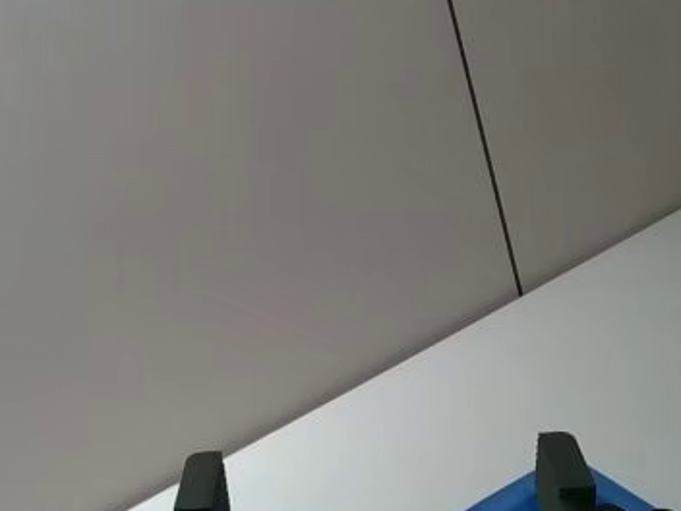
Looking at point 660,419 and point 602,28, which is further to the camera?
point 602,28

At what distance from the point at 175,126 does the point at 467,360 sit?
0.918 feet

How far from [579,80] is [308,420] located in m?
0.367

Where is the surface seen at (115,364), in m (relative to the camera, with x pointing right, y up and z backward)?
(-0.150, -0.072, -0.511)

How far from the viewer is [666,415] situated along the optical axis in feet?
1.533

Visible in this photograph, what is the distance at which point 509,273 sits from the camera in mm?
659

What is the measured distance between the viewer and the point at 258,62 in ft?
1.698

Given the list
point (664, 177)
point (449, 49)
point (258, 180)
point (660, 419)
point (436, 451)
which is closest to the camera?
point (660, 419)

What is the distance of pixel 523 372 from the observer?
553mm

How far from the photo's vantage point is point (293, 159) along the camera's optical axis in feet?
1.784

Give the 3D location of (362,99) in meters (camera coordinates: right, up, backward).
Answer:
(0.016, 0.116, -0.561)

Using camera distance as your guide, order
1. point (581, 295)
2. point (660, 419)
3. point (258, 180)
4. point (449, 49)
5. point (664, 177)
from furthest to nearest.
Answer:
1. point (664, 177)
2. point (581, 295)
3. point (449, 49)
4. point (258, 180)
5. point (660, 419)

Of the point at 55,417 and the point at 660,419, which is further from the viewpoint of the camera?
the point at 55,417

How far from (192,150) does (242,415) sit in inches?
7.74

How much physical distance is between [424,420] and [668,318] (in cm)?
19.8

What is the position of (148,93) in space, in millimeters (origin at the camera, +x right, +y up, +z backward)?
(-124, 104, -487)

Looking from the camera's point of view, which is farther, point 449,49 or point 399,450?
point 449,49

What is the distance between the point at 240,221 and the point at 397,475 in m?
0.198

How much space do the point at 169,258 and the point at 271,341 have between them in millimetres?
101

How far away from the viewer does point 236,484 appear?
0.522m

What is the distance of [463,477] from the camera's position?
469mm

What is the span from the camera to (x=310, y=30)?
53.1 cm

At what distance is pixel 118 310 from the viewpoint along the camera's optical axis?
50.5cm
